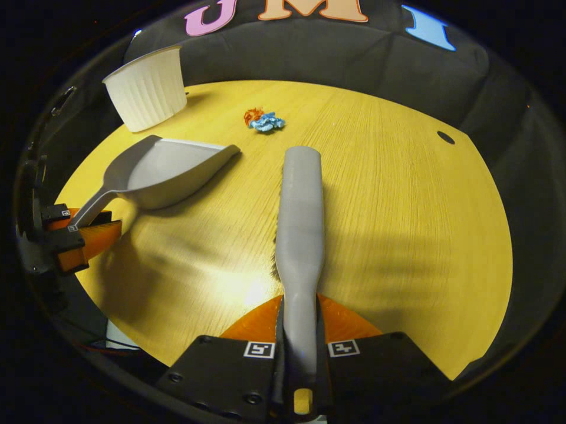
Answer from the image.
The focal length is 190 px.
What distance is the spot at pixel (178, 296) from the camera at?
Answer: roughly 15.5 cm
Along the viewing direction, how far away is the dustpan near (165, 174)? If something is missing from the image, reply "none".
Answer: roughly 25.7 cm
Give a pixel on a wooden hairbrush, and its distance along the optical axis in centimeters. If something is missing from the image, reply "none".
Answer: none
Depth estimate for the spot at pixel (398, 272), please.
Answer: roughly 15.6 cm
